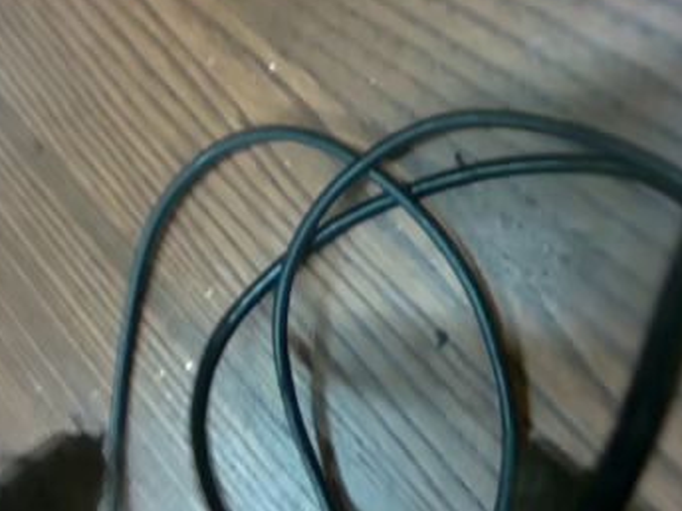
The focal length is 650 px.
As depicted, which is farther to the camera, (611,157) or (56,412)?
(56,412)

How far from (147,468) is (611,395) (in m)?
0.13

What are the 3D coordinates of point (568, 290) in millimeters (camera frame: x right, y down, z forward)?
(51, 8, 148)

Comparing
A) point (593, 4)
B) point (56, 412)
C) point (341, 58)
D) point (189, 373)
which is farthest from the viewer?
point (56, 412)

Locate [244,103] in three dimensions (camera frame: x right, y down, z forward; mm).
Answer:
(-27, -42, 175)

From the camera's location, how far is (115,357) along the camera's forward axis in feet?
0.65

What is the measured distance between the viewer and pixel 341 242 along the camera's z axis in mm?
167

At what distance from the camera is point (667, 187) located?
139 mm

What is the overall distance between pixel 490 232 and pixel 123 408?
0.12 m

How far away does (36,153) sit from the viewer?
0.20m

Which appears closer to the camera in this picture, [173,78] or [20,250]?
[173,78]

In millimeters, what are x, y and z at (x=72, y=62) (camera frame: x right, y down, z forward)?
(-85, -61, 197)

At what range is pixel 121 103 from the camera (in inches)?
7.51

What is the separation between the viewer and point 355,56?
0.16 meters

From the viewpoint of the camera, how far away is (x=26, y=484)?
0.07 m

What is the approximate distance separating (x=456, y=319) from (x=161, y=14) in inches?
4.75

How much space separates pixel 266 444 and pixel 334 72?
103 millimetres

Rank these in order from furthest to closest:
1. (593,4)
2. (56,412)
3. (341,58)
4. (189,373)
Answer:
(56,412), (189,373), (341,58), (593,4)

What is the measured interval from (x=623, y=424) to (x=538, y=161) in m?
0.06

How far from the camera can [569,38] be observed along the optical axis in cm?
14.4

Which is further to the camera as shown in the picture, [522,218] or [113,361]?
[113,361]

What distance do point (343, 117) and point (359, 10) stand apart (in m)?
0.03

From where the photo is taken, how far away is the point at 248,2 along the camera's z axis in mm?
173
